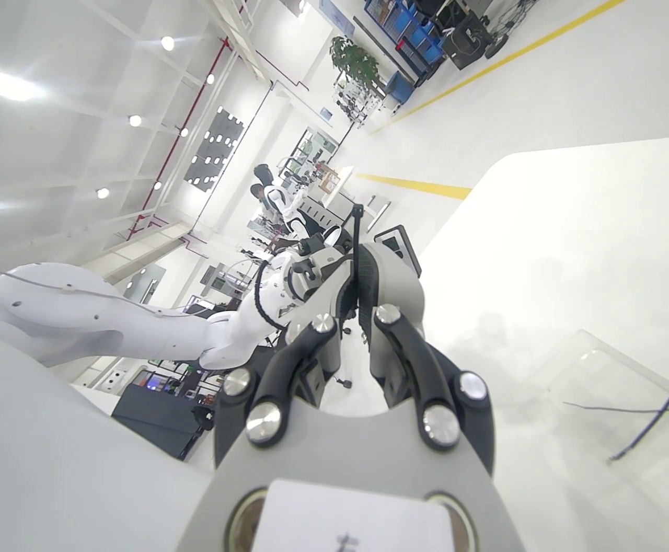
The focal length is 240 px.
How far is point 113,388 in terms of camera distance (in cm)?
448.5

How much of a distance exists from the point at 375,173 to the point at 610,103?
3.11 meters

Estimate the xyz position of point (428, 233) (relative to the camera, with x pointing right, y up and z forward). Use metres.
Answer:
(0.601, 0.203, 1.903)

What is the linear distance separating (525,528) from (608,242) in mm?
357

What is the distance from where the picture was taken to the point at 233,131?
6193 millimetres

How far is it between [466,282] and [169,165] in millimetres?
7975

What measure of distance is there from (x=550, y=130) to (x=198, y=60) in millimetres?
7377

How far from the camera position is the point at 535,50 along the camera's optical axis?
1964mm

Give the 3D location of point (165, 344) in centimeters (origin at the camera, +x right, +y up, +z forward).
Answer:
(-34.3, -15.7, 42.3)

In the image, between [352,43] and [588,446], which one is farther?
[352,43]

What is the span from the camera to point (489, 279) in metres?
0.43

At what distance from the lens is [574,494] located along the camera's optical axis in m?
0.23

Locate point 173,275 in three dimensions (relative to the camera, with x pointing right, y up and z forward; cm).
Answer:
(-492.1, -45.9, 632.7)

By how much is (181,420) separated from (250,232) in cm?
460.2

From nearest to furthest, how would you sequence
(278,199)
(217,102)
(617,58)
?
(617,58), (278,199), (217,102)

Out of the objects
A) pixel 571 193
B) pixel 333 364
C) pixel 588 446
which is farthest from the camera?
pixel 571 193

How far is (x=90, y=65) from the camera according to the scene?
3679mm

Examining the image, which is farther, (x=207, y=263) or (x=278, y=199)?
(x=207, y=263)

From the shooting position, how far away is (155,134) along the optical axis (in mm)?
5388

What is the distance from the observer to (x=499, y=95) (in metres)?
2.08

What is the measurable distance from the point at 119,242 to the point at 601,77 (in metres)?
8.67

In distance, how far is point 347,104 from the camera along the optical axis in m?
5.81

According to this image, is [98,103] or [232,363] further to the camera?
[98,103]
